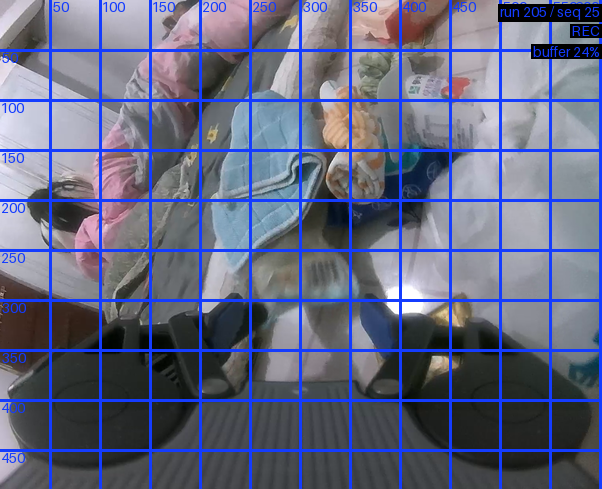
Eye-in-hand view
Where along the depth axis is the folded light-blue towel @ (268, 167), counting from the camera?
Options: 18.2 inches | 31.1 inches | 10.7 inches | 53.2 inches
10.7 inches
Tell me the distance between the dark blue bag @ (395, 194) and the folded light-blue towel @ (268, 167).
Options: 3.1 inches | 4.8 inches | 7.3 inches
4.8 inches
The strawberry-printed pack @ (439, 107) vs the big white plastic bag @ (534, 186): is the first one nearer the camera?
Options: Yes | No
No
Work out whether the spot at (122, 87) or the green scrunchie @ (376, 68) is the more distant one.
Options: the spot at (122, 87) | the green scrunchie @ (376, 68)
the spot at (122, 87)
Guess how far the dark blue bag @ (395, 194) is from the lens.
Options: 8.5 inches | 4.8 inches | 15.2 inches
8.5 inches
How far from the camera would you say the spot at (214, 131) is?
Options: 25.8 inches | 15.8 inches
25.8 inches
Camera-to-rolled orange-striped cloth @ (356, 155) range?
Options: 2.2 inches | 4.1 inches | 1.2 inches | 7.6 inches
7.6 inches
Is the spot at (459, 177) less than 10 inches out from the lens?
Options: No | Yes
Yes
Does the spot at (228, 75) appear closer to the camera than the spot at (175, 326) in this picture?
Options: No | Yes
No
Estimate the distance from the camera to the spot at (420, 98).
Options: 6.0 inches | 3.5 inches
6.0 inches
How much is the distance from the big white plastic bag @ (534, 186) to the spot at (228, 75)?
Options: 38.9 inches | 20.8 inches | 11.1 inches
38.9 inches
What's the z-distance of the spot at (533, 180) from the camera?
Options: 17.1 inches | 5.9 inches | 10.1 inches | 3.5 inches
3.5 inches
